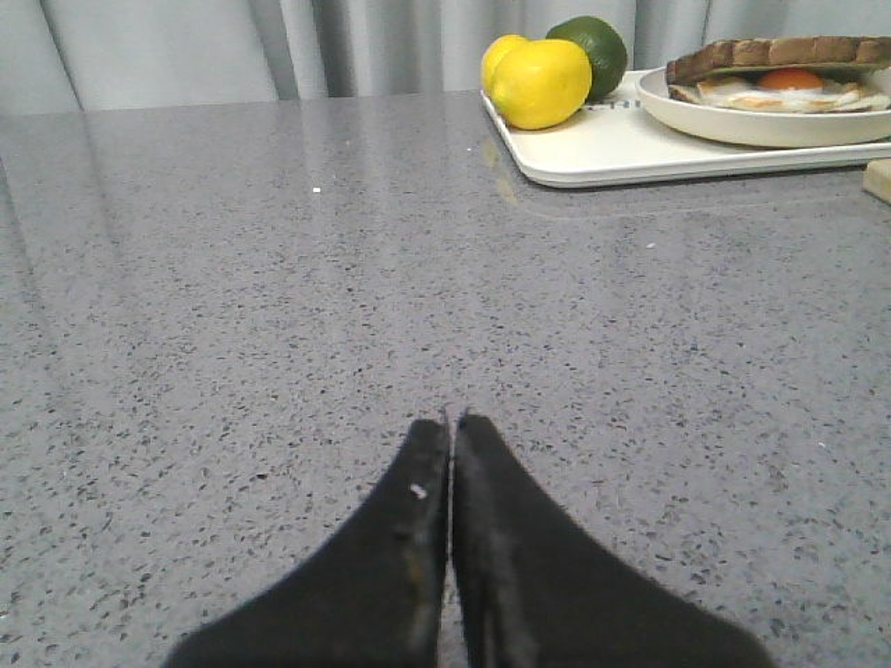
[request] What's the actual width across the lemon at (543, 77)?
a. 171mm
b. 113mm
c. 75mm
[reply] c. 75mm
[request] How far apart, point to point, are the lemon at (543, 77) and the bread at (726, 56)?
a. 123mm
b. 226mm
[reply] a. 123mm
